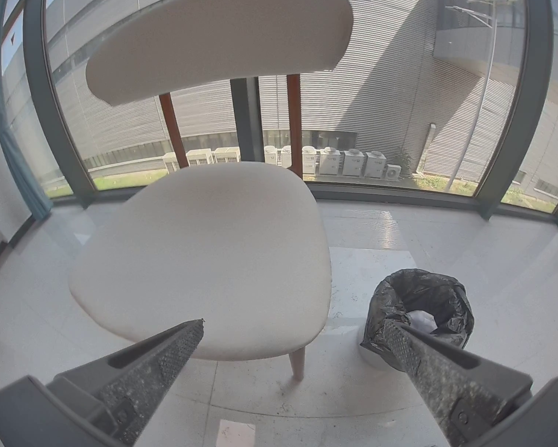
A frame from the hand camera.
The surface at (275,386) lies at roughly 429 millimetres from the camera.
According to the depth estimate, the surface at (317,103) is 800 millimetres from the camera.
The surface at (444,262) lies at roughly 674 millimetres from the camera.
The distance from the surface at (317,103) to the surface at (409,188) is 717 millimetres.
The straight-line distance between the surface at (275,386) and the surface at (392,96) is 1217 millimetres.
